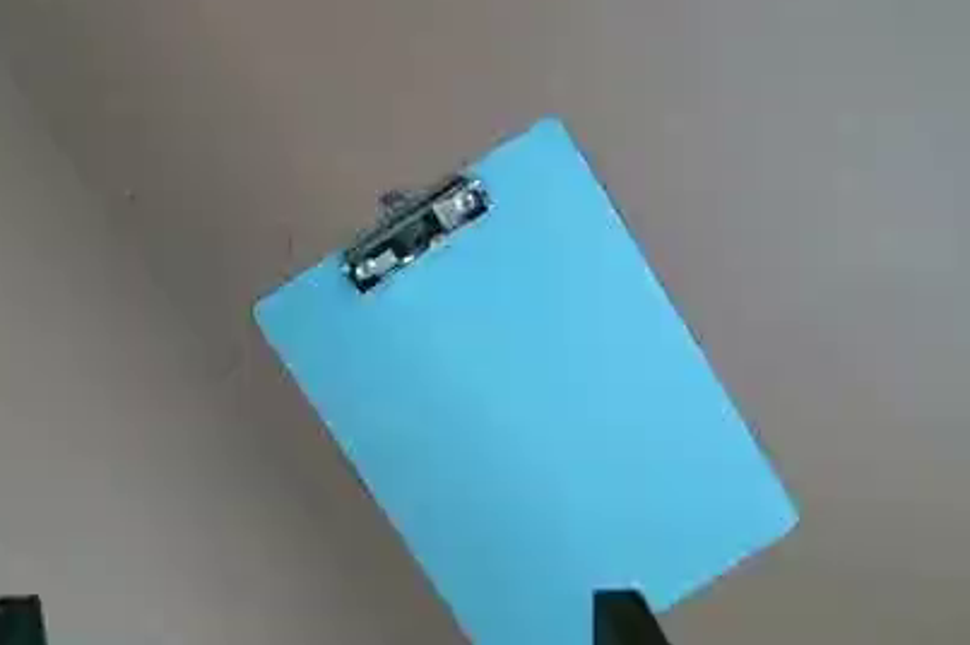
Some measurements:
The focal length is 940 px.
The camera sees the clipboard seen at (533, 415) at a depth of 588 millimetres.
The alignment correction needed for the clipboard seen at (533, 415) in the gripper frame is 104 millimetres to the right and 86 millimetres down.
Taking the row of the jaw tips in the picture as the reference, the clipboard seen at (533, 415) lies above it.
